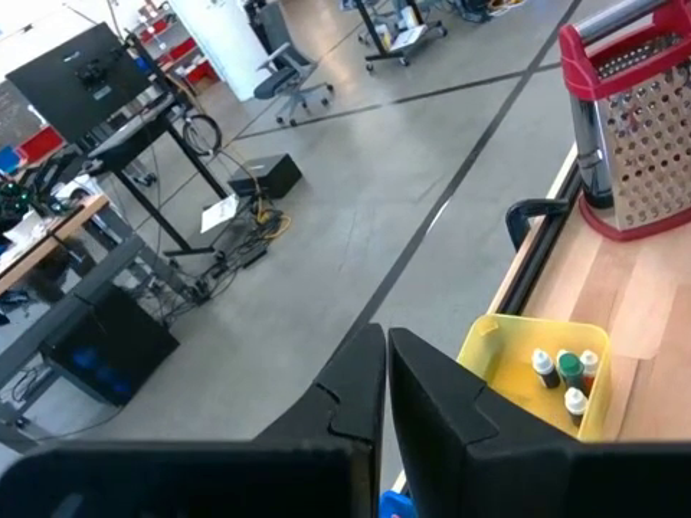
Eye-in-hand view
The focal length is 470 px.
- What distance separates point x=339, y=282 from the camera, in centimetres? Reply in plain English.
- From where the picture was taken, point x=339, y=282 is about 231.1cm away.
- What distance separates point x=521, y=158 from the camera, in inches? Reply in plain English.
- From where the picture was taken, point x=521, y=158 is about 89.5in away.
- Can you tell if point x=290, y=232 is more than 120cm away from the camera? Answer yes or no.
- Yes.
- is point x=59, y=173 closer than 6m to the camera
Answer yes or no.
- Yes.
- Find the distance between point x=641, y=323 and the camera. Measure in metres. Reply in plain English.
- The camera sees point x=641, y=323 at a depth of 0.458m.
